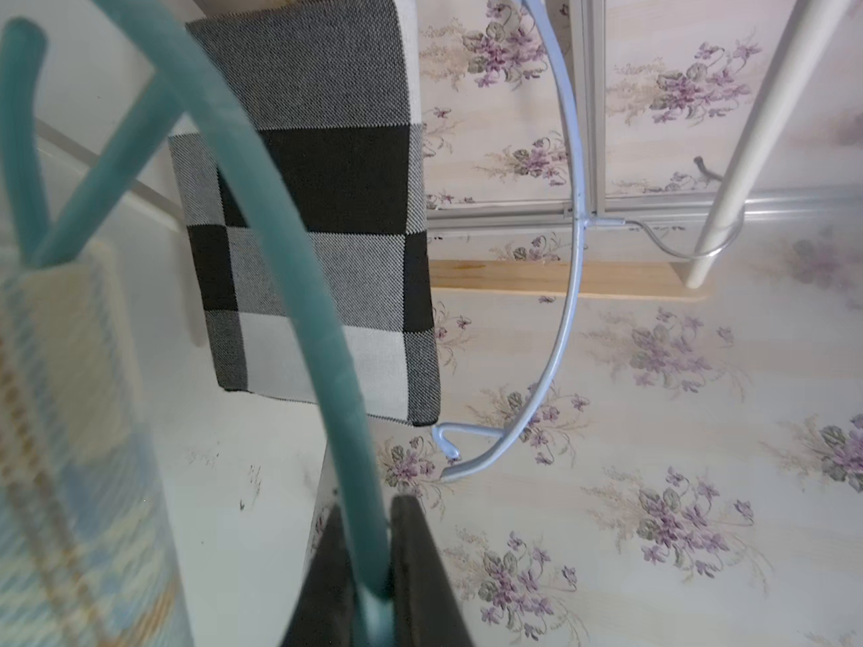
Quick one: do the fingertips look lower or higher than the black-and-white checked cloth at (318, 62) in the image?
lower
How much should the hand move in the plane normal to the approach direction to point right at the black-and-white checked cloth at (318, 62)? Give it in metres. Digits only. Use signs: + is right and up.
-0.041, 0.065
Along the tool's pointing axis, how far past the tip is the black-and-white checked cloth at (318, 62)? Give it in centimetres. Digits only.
26.5
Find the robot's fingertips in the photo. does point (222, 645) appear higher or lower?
lower
